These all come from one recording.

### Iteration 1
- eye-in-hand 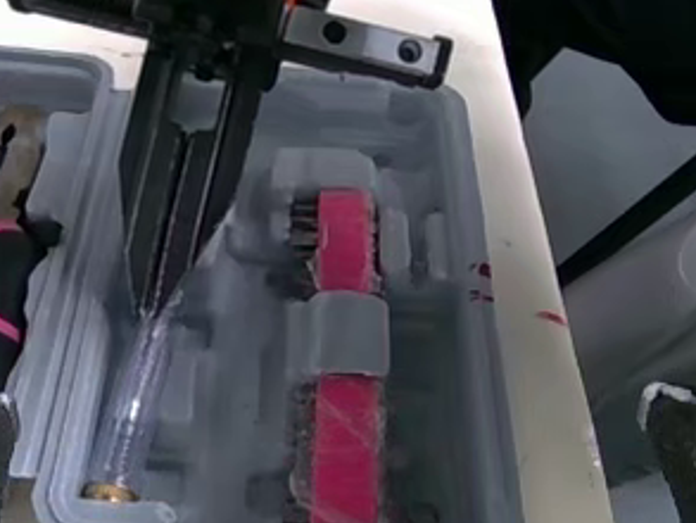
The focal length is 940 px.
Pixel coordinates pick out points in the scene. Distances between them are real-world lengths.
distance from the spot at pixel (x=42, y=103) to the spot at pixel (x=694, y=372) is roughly 299 mm
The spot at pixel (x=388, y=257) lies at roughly 285 mm from the camera.
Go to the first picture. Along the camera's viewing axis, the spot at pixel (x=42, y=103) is 329 mm out.

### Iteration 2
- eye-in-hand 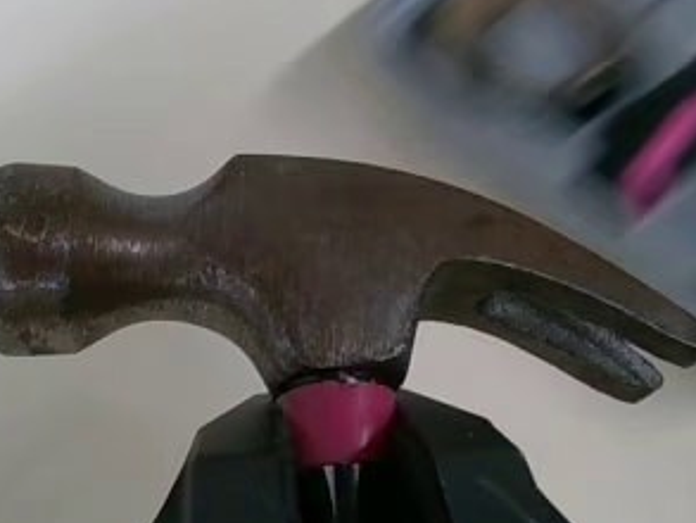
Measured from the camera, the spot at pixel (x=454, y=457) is 79 mm away.
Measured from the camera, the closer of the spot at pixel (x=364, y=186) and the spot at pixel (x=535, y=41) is the spot at pixel (x=364, y=186).
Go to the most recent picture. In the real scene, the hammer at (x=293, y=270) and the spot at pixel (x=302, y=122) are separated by 135 mm, point to point.
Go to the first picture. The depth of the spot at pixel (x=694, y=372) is 427 mm.
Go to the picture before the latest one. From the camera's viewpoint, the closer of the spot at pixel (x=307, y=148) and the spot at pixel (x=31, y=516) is the spot at pixel (x=31, y=516).
